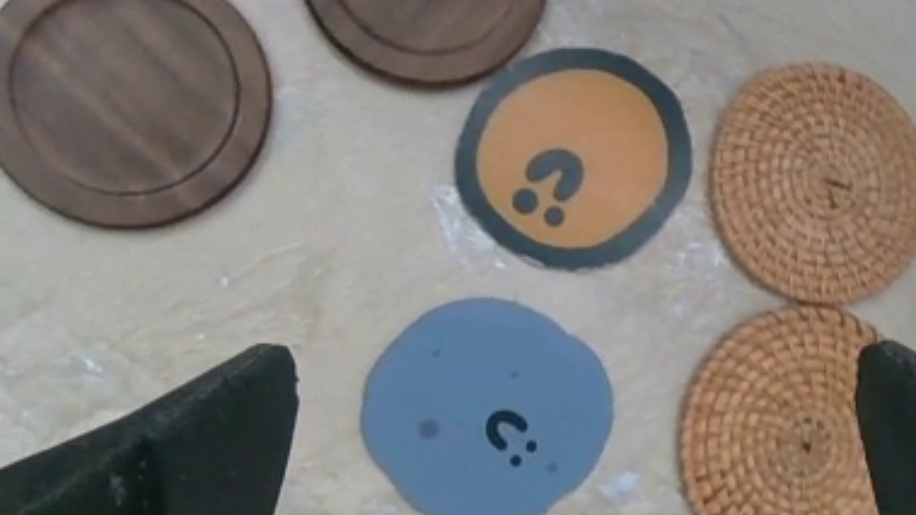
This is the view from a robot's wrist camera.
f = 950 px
(1) I'd like to know the width of the smooth blue-grey coaster @ [487, 404]. Roughly is fine.
Solution: About 0.08 m across.
(2) Looking at this photo, what's the depth of the dark brown coaster @ [122, 78]? Roughly is fine.
Solution: About 0.31 m from the camera.
(3) How far are the dark brown coaster @ [122, 78] and the tan woven coaster @ [772, 463] from each other? Roughly is fine.
Solution: I'd say 0.27 m.
